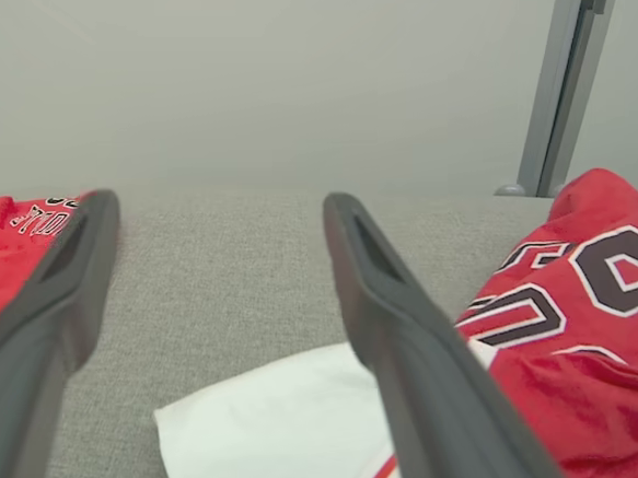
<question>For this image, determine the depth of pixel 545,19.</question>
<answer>Pixel 545,19 sits 658mm from the camera.</answer>
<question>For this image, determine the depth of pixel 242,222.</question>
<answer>Pixel 242,222 sits 407mm from the camera.</answer>
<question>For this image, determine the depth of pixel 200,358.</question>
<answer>Pixel 200,358 sits 283mm from the camera.</answer>
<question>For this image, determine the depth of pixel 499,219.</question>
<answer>Pixel 499,219 sits 425mm from the camera.</answer>
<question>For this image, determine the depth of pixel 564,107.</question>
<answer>Pixel 564,107 sits 729mm from the camera.</answer>
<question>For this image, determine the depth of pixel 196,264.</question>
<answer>Pixel 196,264 sits 356mm from the camera.</answer>
